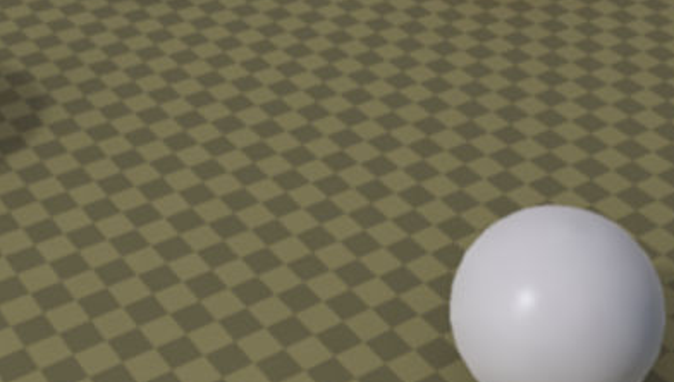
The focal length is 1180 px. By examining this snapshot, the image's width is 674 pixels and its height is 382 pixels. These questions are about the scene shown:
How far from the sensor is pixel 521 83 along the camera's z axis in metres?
0.554

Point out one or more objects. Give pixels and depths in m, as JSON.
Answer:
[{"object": "ball", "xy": [557, 312], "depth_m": 0.347}]

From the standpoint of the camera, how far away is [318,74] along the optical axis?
0.555 m

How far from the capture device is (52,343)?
1.338 feet

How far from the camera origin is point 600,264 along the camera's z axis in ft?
1.155

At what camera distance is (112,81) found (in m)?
0.545
